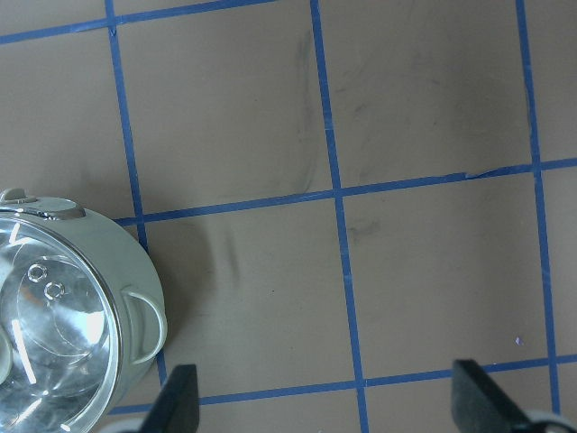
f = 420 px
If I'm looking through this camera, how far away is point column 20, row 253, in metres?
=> Roughly 0.42 m
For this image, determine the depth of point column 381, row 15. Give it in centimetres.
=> Roughly 48 cm
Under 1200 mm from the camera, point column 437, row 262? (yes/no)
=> Yes
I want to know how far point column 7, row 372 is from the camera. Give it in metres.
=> Roughly 0.44 m
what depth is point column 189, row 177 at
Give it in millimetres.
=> Roughly 504 mm
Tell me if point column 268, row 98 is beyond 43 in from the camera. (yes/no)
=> No
